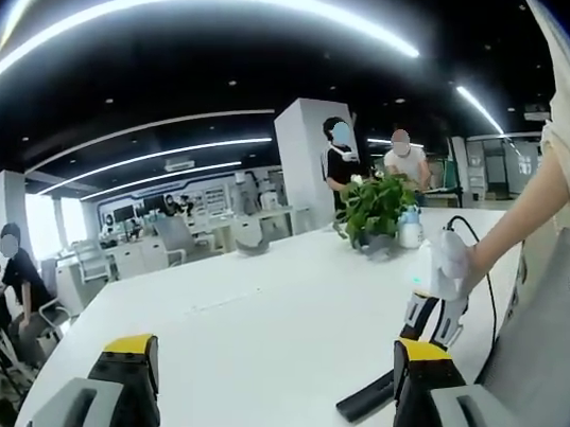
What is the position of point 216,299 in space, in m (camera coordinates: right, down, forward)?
(-0.206, 0.255, 0.613)

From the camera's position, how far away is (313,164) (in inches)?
121.12

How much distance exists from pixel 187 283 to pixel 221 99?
3.156m

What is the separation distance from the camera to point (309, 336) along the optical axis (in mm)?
380

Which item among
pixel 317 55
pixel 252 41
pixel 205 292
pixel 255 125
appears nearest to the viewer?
pixel 205 292

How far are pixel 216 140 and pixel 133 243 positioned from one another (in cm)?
280.3

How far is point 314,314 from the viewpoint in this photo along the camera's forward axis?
0.461 meters

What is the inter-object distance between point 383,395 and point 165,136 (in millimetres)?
4505

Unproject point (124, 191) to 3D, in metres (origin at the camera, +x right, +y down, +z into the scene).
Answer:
(-3.646, -0.584, 4.165)

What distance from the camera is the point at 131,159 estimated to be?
3785 mm

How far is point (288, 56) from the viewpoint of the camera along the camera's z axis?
234.8cm

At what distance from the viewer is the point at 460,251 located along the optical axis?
0.173 metres

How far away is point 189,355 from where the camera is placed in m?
0.348

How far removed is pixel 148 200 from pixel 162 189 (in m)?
0.436

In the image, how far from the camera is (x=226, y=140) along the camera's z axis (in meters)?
4.380

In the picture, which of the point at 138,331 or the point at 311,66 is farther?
the point at 311,66

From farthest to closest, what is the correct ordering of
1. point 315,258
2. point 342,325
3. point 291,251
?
point 291,251, point 315,258, point 342,325

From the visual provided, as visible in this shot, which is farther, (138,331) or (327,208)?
(327,208)

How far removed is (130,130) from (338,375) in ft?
14.153

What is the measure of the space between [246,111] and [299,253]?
10.966 ft

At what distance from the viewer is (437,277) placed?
182 mm

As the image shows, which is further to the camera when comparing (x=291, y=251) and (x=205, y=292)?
(x=291, y=251)

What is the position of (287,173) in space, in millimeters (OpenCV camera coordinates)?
(37, -672, 3705)
